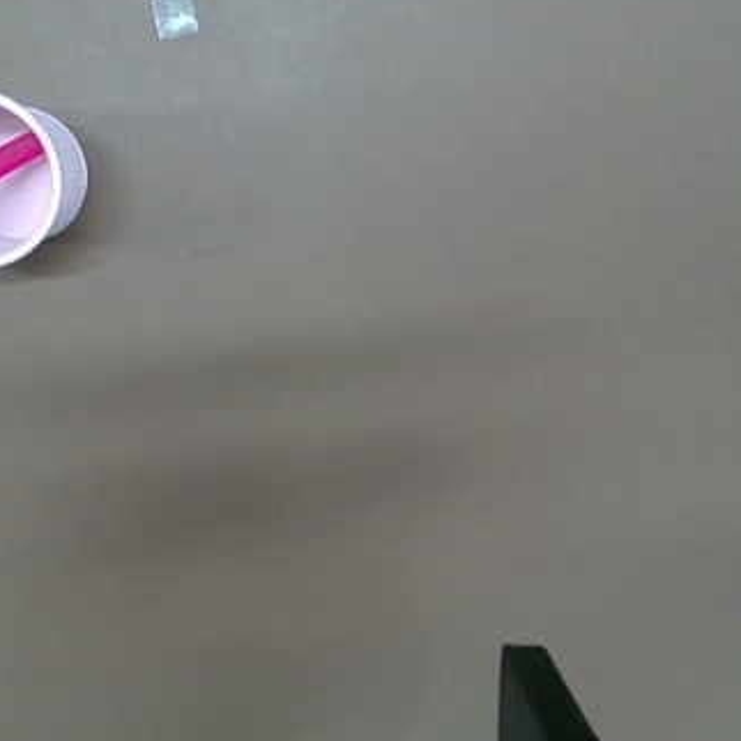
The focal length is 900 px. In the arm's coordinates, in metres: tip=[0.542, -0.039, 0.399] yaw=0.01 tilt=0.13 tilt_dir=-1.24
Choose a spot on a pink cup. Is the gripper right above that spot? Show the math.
Pink cup: at (58, 199)
Where the gripper would land: (254, 295)
Gap right in the image ≈ -0.100 m
Gap up in the image ≈ 0.067 m
Image right, in the arm's axes = (cos(yaw), sin(yaw)) = (cos(0.01), sin(0.01)) = (1.000, 0.010)
Image up, in the arm's axes = (-sin(yaw), cos(yaw)) = (-0.010, 1.000)
Move = gap right · image right + gap up · image up = -0.100 · (1.000, 0.010) + 0.067 · (-0.010, 1.000) = (-0.101, 0.066) m
Target = tip + move = (0.542, -0.039) + (-0.101, 0.066) = (0.441, 0.027) m
Distance to move = √((-0.101)² + 0.066²) = 0.121 m
Lined up (within 0.02 m)? 0.121 ≥ 0.02, so no
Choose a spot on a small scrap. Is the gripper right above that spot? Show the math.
Small scrap: at (169, 8)
Where the gripper would land: (254, 295)
Gap right in the image ≈ -0.044 m
Gap up in the image ≈ 0.172 m
Image right, in the arm's axes = (cos(yaw), sin(yaw)) = (cos(0.01), sin(0.01)) = (1.000, 0.010)
Image up, in the arm's axes = (-sin(yaw), cos(yaw)) = (-0.010, 1.000)
Move = gap right · image right + gap up · image up = -0.044 · (1.000, 0.010) + 0.172 · (-0.010, 1.000) = (-0.046, 0.172) m
Target = tip + move = (0.542, -0.039) + (-0.046, 0.172) = (0.496, 0.133) m
Distance to move = √((-0.046)² + 0.172²) = 0.178 m
Lined up (within 0.02 m)? 0.178 ≥ 0.02, so no
